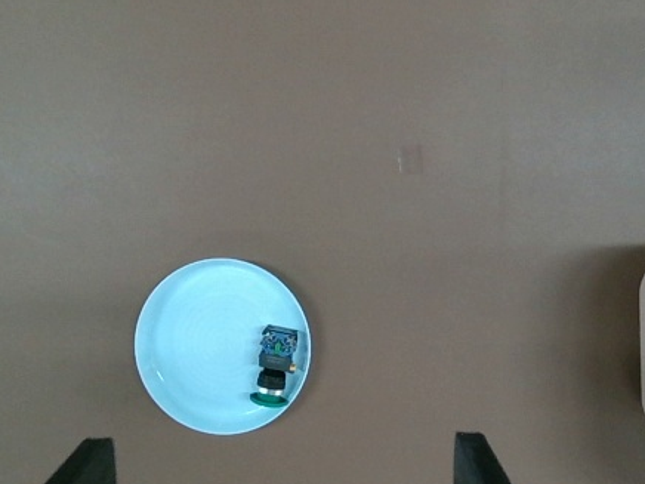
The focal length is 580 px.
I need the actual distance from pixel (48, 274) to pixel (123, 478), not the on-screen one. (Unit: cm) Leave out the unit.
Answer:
23.7
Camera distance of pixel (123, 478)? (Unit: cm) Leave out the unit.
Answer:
62.7
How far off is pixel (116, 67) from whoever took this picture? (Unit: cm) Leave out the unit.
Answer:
60.4
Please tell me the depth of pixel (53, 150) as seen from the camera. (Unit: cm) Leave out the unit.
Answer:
61.2
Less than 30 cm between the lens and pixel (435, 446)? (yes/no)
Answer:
no
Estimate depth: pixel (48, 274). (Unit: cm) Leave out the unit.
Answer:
62.0
